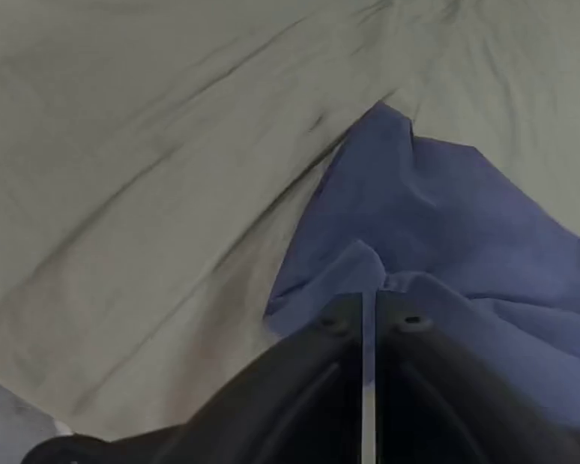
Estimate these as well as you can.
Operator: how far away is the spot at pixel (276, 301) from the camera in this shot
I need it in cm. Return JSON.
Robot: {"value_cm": 20.1}
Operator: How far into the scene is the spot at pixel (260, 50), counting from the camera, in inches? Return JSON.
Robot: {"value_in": 9.7}
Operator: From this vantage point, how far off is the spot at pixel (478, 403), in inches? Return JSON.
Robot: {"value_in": 2.7}
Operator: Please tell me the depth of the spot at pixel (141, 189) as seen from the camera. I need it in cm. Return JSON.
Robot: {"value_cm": 19.2}
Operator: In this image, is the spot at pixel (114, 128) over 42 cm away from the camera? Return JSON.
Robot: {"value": false}
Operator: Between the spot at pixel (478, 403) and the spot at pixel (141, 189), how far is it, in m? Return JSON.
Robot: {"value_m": 0.167}
